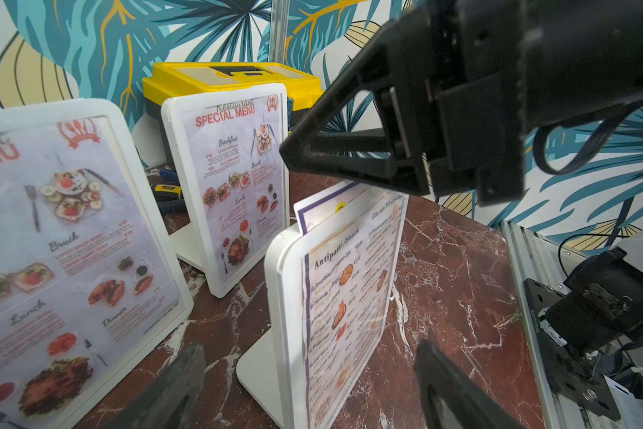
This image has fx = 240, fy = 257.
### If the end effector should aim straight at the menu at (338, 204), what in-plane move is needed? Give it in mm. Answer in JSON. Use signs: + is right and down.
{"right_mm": 16, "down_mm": -35}

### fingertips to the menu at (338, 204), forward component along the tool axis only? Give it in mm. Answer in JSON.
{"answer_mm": 54}

